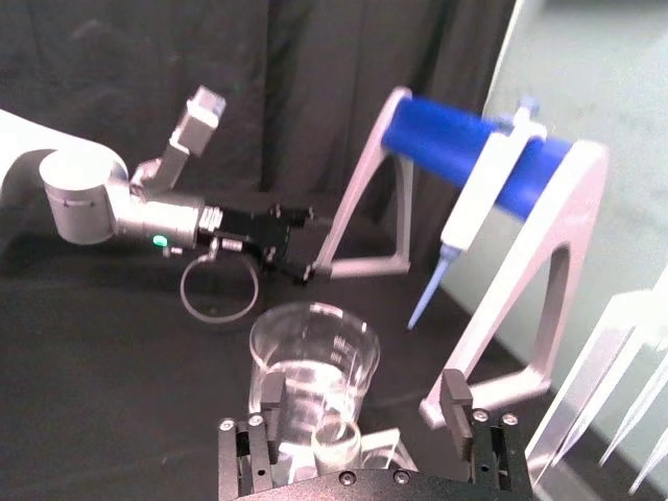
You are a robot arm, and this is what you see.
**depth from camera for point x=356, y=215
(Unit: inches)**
Maybe 34.3 in.

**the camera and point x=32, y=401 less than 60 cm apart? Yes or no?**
yes

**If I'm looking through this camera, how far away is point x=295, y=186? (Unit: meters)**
The depth is 0.933 m.

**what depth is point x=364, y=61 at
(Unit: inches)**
The depth is 32.8 in.

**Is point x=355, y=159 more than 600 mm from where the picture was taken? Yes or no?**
yes

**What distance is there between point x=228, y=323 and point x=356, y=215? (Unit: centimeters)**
45.3 cm

